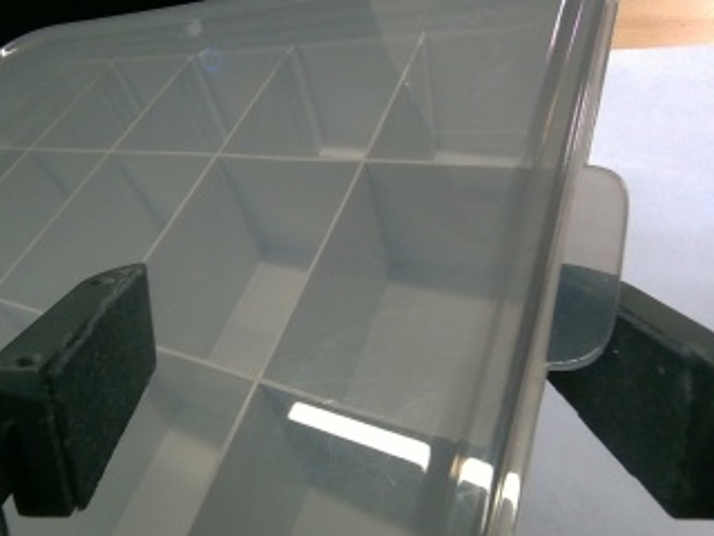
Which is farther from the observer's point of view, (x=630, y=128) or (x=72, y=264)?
(x=630, y=128)

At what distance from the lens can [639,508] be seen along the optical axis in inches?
5.32

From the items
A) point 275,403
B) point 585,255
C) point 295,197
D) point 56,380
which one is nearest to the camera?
point 56,380

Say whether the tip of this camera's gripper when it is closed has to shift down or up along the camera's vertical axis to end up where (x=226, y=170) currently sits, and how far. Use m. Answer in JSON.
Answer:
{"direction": "up", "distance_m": 0.045}

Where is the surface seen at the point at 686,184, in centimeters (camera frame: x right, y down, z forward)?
(12.2, -3.1, 19.3)

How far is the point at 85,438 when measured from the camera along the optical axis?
2.60 inches

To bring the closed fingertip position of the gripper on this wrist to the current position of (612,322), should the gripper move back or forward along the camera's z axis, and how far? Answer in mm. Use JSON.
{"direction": "back", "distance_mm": 37}

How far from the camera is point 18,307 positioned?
6.48 inches

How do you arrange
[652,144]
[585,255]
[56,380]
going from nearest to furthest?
[56,380]
[585,255]
[652,144]

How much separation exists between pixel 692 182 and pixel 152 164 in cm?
21.3

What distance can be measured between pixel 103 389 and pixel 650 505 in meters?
0.139

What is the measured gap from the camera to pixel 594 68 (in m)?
0.126

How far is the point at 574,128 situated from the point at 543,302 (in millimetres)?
54

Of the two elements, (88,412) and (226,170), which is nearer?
(88,412)

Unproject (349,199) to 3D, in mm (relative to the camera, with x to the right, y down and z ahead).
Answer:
(-3, -21, 153)

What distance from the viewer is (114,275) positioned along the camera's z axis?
0.276 feet

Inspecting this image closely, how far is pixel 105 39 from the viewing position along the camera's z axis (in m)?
0.270

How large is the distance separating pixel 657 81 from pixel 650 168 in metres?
0.057

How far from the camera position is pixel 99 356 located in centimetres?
7.1

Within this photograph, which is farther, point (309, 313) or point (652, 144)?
point (652, 144)

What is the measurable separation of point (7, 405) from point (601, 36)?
0.153 meters

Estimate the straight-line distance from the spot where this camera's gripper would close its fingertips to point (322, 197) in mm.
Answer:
68

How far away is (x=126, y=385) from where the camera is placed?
0.079m

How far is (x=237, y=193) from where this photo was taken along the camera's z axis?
0.625 ft

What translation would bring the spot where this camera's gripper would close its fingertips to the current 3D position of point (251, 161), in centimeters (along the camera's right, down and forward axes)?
(-3.8, -4.7, 6.8)

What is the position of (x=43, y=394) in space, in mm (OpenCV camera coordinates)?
(-40, 16, 58)
